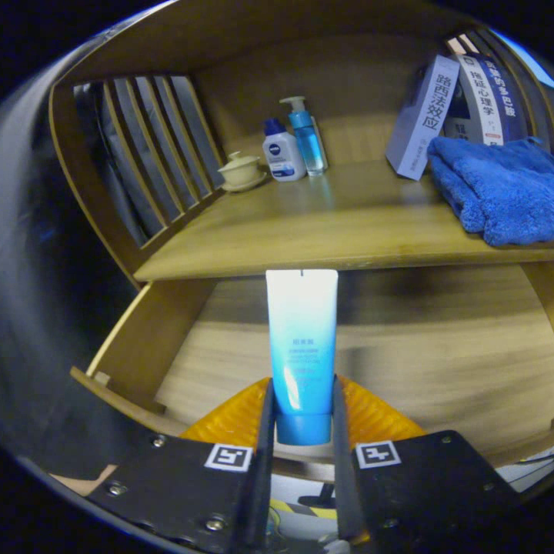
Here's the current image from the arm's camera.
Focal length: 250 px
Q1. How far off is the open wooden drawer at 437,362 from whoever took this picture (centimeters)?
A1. Looks like 20.7 centimeters.

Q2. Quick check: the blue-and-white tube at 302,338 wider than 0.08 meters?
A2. No.

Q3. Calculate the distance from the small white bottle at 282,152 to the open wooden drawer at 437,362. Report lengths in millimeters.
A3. My estimate is 396 millimeters.

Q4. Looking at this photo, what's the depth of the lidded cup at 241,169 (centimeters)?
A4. Maybe 37.8 centimeters.

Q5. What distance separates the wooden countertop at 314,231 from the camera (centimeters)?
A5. About 23.0 centimeters from the camera.

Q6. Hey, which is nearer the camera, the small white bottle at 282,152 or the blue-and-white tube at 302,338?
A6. It's the blue-and-white tube.

